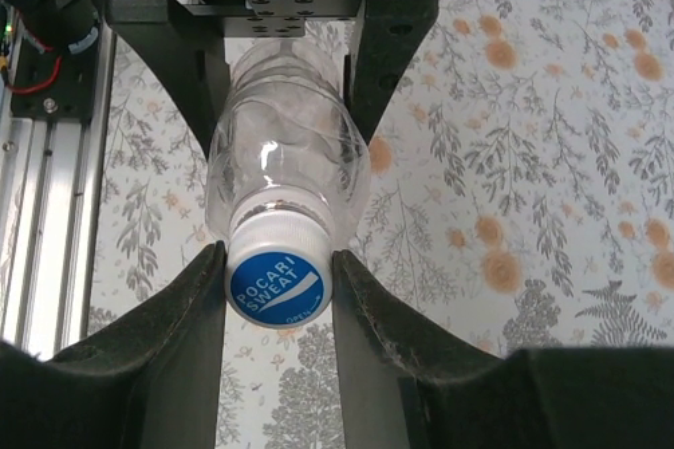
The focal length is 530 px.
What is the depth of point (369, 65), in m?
0.188
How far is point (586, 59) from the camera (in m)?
0.636
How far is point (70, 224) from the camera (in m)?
0.454
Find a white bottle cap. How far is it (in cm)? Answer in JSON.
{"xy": [279, 251], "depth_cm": 13.4}
